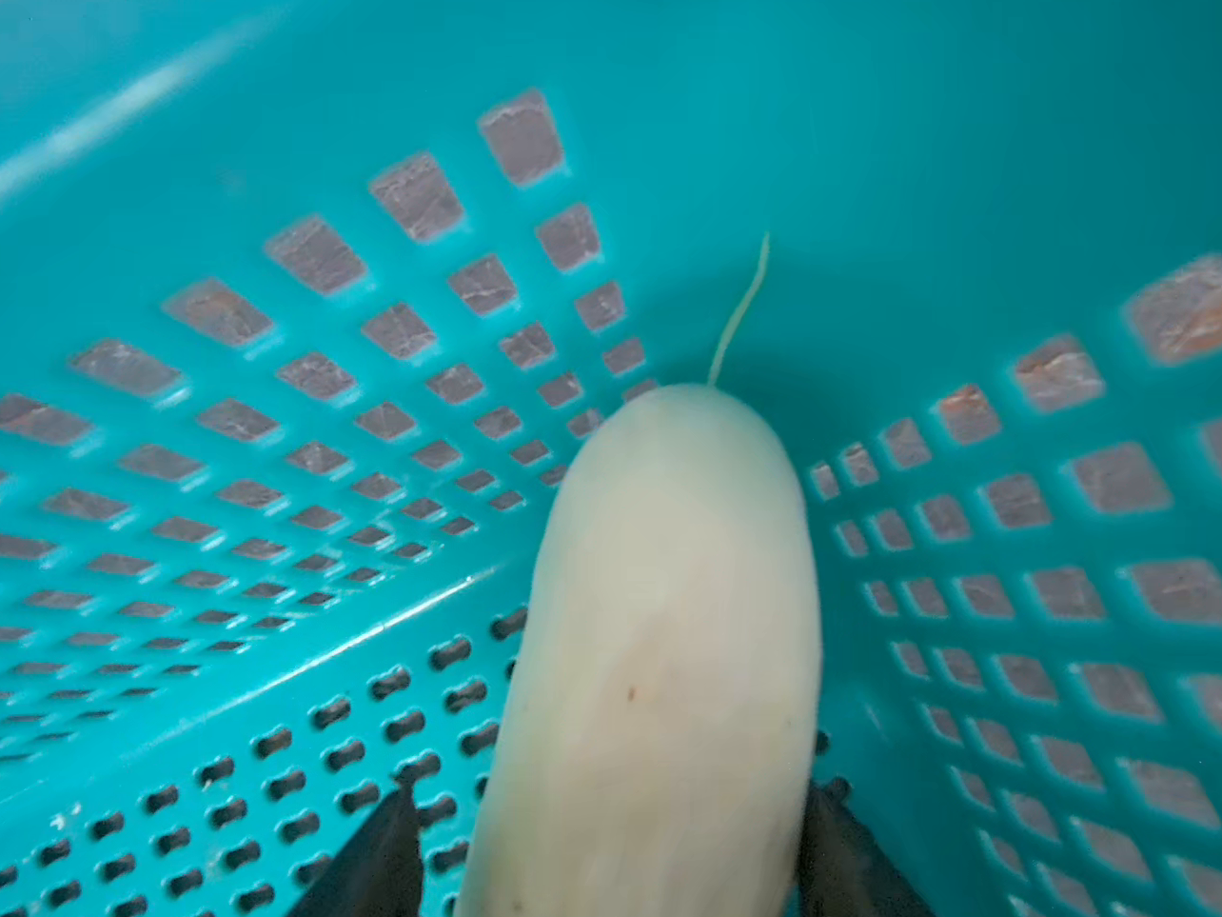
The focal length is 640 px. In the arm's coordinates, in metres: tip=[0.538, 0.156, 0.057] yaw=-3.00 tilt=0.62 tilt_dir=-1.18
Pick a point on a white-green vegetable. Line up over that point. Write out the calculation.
White-green vegetable: pixel (661, 651)
Going straight down, the gripper lands at: (599, 827)
Offset right in the picture: about 0.012 m
Offset up in the picture: about 0.026 m
Picture right, in the arm's axes = (cos(yaw), sin(yaw)) = (cos(-3.00), sin(-3.00)) = (-0.990, -0.141)
Picture up, in the arm's axes = (-sin(yaw), cos(yaw)) = (0.141, -0.990)
Move = offset right * picture right + offset up * picture up = 0.012 * (-0.990, -0.141) + 0.026 * (0.141, -0.990) = (-0.008, -0.027) m
Goal = tip + move = (0.538, 0.156) + (-0.008, -0.027) = (0.530, 0.129) m
Length of the move = sqrt((-0.008)^2 + (-0.027)^2) = 0.028 m
Lined up already (within 0.02 m)? 0.028 >= 0.02, so no
